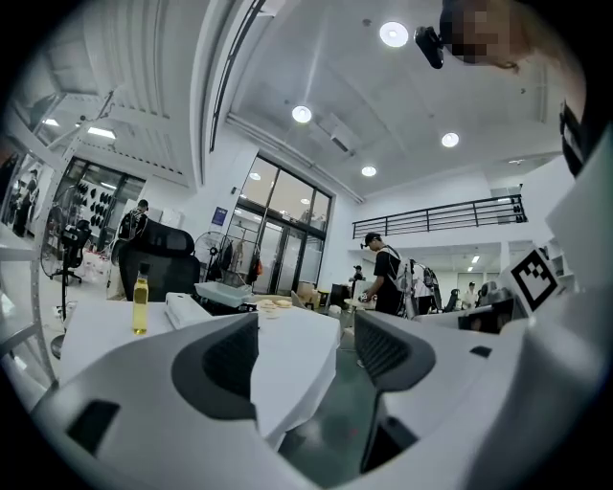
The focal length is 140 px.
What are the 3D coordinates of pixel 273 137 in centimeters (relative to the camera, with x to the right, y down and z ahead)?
(-101.4, -311.8, 364.5)

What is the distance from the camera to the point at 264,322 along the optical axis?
24.12 inches

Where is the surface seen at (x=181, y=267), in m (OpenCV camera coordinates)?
(-0.740, 0.143, 0.684)

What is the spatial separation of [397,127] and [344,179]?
296.4 cm

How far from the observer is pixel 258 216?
406.4 cm

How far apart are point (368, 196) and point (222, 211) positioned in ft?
18.950

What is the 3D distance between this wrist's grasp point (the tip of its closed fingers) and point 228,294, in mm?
624

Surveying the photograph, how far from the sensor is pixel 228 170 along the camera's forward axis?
11.018 ft

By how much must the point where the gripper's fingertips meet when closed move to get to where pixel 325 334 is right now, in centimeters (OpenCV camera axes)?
(7.3, 38.1, 50.7)

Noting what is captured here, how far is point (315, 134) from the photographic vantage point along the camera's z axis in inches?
150.13

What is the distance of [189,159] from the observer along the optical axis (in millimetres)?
1765

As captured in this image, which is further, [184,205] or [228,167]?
[228,167]

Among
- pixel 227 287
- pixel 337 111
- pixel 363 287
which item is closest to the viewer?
pixel 227 287

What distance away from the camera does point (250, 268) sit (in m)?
3.783

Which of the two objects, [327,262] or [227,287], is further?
[327,262]

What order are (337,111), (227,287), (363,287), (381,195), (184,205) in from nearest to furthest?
1. (227,287)
2. (363,287)
3. (184,205)
4. (337,111)
5. (381,195)

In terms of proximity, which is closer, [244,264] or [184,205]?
[184,205]

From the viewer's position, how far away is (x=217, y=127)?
9.189ft

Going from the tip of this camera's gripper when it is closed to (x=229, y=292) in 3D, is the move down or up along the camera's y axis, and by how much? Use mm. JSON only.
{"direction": "down", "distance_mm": 169}

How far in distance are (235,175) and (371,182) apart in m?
5.207

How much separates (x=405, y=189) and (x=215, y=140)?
6341 mm

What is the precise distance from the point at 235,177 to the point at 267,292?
3.387m

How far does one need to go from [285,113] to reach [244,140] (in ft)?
5.006

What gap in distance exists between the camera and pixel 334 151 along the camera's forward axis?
173.96 inches

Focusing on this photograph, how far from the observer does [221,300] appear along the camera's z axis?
450 mm

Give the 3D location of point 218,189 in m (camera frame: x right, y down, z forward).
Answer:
(-2.259, -1.376, 3.214)

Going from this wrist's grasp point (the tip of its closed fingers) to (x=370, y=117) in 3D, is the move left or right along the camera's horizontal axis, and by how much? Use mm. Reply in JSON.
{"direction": "right", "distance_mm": 1823}
